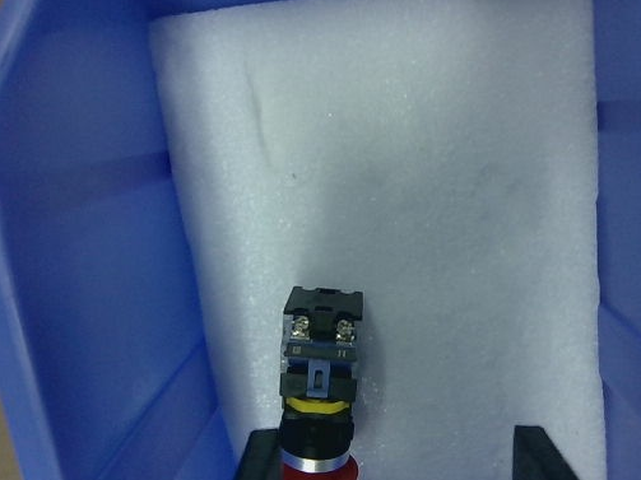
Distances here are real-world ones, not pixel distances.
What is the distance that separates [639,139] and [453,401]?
127mm

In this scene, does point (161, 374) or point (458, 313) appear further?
point (458, 313)

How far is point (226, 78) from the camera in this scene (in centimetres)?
23.8

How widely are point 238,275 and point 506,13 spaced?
0.485 ft

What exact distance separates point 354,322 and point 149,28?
14.5 cm

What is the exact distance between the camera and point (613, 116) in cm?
21.1

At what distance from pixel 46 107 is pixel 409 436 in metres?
0.187

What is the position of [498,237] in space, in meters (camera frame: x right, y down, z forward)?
(0.072, -0.001, 0.233)

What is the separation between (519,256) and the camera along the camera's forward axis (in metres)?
0.234

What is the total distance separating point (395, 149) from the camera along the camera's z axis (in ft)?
0.755

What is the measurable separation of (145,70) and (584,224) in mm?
184

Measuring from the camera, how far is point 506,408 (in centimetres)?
24.6

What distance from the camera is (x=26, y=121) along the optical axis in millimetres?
161

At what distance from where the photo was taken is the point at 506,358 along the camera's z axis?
9.55 inches

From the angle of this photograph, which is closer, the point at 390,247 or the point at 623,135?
the point at 623,135

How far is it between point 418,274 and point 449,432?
71 mm

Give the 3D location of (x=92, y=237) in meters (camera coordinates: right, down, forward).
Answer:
(-0.071, -0.001, 0.187)

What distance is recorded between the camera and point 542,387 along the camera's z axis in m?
0.244

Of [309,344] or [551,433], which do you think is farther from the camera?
[551,433]

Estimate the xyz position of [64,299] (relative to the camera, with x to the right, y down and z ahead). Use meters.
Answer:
(-0.072, 0.017, 0.170)

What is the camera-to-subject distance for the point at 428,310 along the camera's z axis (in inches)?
9.48
